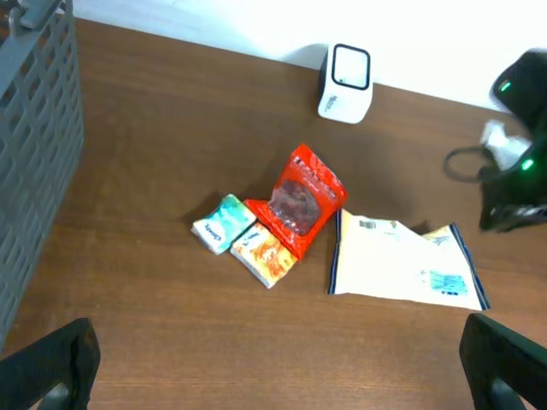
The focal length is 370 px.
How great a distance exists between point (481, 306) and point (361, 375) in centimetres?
22.2

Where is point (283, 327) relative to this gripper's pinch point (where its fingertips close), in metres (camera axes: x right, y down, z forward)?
(0.011, 0.122, 0.375)

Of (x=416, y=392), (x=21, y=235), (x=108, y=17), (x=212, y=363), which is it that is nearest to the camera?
(x=21, y=235)

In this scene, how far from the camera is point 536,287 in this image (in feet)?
1.978

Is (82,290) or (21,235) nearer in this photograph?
(21,235)

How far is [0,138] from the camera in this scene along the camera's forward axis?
0.859 ft

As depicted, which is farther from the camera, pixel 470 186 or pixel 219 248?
pixel 470 186

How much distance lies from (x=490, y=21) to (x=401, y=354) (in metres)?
0.607

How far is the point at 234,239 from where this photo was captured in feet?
1.596

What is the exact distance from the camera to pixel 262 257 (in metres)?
0.483

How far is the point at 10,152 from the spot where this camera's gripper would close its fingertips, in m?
0.283

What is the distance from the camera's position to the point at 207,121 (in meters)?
0.612

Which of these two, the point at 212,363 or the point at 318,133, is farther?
the point at 318,133

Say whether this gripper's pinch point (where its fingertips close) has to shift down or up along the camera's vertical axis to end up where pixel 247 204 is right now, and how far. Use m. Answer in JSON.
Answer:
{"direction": "up", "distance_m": 0.035}

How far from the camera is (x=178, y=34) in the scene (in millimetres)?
696

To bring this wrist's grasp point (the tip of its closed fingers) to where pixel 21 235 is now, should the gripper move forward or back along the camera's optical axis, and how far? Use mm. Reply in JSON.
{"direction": "forward", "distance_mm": 259}

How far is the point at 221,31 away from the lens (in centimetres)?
69.1

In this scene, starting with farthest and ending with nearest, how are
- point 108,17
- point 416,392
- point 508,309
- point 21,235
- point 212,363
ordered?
point 108,17 > point 508,309 > point 416,392 > point 212,363 > point 21,235

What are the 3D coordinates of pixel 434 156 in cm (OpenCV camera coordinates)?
(31.3, -9.4, 70.7)

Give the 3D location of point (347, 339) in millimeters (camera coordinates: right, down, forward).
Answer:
(97, 177, 481)

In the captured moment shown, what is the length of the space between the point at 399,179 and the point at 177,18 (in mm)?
494

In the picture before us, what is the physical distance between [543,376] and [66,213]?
20.32 inches

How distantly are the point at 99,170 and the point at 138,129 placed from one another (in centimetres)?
9.2

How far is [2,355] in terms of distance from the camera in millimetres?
385

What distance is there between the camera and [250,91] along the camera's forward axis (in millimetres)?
672

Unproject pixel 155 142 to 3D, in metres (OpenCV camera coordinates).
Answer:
(-0.179, -0.094, 0.566)

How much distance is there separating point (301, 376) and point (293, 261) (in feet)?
0.463
